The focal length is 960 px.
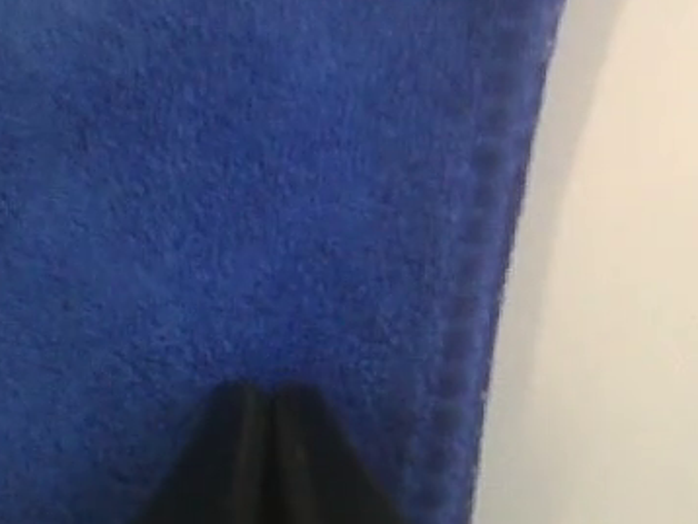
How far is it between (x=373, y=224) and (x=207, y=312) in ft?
0.080

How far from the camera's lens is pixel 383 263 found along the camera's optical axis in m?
0.122

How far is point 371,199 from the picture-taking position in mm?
123

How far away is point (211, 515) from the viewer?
86 mm

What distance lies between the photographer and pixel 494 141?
0.396ft

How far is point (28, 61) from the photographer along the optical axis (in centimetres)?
13.1

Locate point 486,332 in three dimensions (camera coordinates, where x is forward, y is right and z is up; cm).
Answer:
(12.1, 1.7, -0.9)

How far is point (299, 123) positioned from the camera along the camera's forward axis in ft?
0.408

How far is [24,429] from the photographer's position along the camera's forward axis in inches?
5.05

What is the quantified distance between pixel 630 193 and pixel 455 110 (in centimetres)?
2.4

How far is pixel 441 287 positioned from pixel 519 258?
0.042ft

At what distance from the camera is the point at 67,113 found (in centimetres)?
13.0

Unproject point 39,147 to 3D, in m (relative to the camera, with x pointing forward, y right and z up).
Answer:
(0.131, -0.043, 0.016)

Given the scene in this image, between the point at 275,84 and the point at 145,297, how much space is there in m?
0.033

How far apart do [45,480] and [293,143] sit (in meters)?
0.056

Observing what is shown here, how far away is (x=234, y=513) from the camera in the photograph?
0.284 feet

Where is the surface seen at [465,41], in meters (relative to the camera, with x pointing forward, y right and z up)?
(0.122, 0.015, 0.028)

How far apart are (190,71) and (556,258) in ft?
0.177
